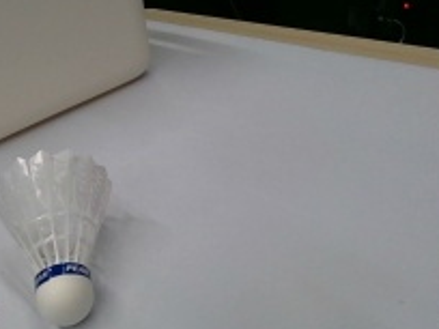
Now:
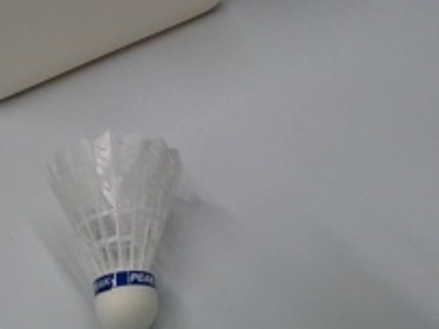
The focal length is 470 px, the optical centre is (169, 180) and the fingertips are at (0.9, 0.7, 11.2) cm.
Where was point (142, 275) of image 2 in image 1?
[77, 266]
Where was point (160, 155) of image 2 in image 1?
[88, 169]
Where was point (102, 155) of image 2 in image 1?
[36, 170]
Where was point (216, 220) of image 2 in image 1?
[148, 231]
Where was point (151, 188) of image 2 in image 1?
[82, 195]
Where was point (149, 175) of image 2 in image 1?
[79, 184]
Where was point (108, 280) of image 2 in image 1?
[46, 273]
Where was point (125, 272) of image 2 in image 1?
[61, 263]
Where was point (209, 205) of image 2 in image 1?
[141, 220]
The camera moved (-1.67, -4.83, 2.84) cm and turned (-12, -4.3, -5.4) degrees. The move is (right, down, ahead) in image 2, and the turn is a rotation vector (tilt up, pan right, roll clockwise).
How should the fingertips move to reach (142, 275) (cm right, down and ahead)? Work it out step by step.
Same point in image 1: (77, 266)
Lens distortion: small
With the camera's turn undone = (77, 266) rotated by (12, 4.3, 5.4) degrees = (111, 159)
Disparity in y = 159 − 275 = -116 px
Pixels from centre = 159 − 180 = -21 px
Depth = (focal length × move down − pixels from centre × move ahead) ÷ disparity = (470 × (-4.83) − (-21) × 2.84) ÷ (-116) = (-2270.1 − (-59.64)) ÷ (-116) = -2210.46 ÷ (-116) = 19.1 cm
Right of the camera = (x − centre x) × depth ÷ focal length = (142 − 169) × 19.1 ÷ 470 = -1.1 cm
Down from the camera = (y − centre y) × depth ÷ focal length = (275 − 180) × 19.1 ÷ 470 = 3.9 cm
Offset = (right, down, depth) − fingertips = (-1.1, 3.9, 19.1) − (0.9, 0.7, 11.2) = (-2.0, 3.2, 7.9) cm
Between the fingers? no
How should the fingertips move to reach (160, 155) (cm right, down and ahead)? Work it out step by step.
Same point in image 1: (88, 169)
Lens distortion: small
With the camera's turn undone = (88, 169) rotated by (12, 4.3, 5.4) degrees = (128, 63)
Disparity in y = 63 − 155 = -92 px
Pixels from centre = 63 − 180 = -117 px
Depth = (focal length × move down − pixels from centre × move ahead) ÷ disparity = (470 × (-4.83) − (-117) × 2.84) ÷ (-92) = (-2270.1 − (-332.28)) ÷ (-92) = -1937.82 ÷ (-92) = 21.1 cm
Right of the camera = (x − centre x) × depth ÷ focal length = (160 − 169) × 21.1 ÷ 470 = -0.4 cm
Down from the camera = (y − centre y) × depth ÷ focal length = (155 − 180) × 21.1 ÷ 470 = -1.1 cm
Offset = (right, down, depth) − fingertips = (-0.4, -1.1, 21.1) − (0.9, 0.7, 11.2) = (-1.3, -1.8, 9.9) cm
Between the fingers? no
